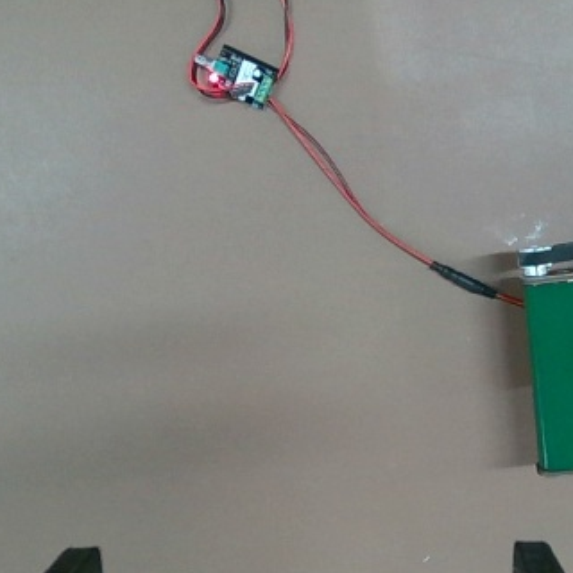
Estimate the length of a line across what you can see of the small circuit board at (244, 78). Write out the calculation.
Actual span ≈ 5.4 cm
Edge pixels: (209, 61), (270, 91)
Span in pixels = √((270 - 209)² + (91 - 61)²) = 68 px
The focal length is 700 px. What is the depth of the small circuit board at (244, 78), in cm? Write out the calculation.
Distance from the camera = focal length · actual span / span in pixels = 700 · 5.4 / 68 = 55.6 cm
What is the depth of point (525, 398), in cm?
60.4
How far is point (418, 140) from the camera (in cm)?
57.0
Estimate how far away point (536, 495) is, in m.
0.618
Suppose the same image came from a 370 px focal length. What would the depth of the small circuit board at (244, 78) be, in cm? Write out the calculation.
Distance from the camera = focal length · actual span / span in pixels = 370 · 5.4 / 68 = 29.4 cm
